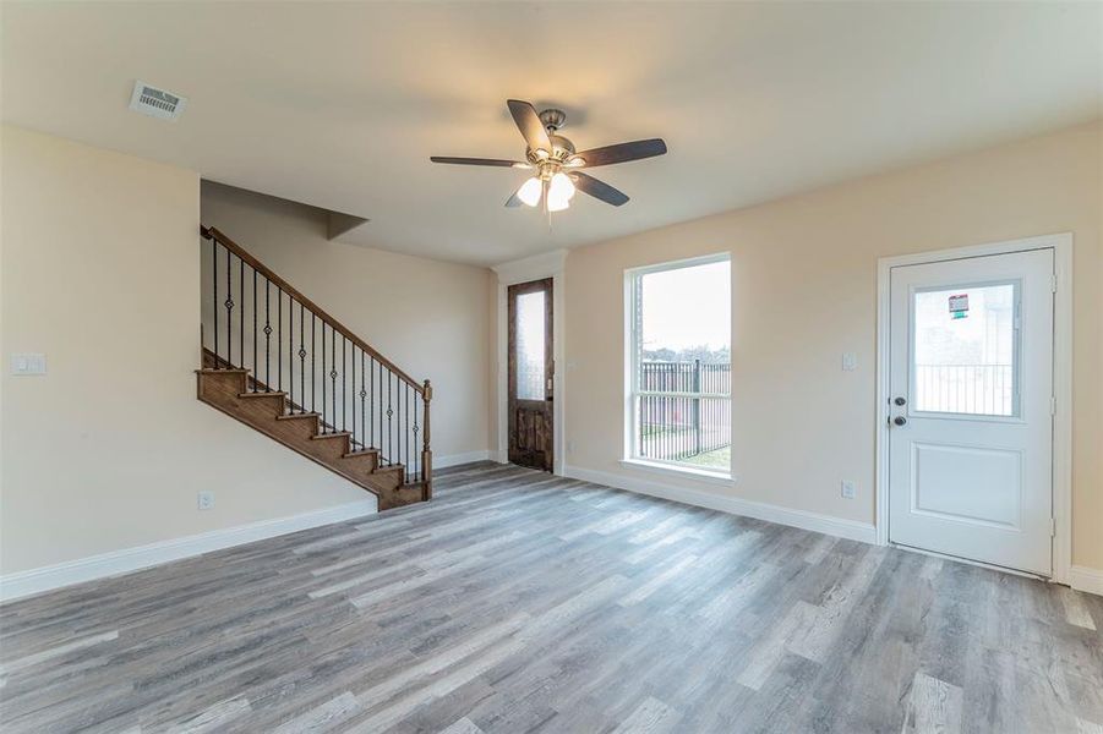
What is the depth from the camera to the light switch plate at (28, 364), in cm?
267.6
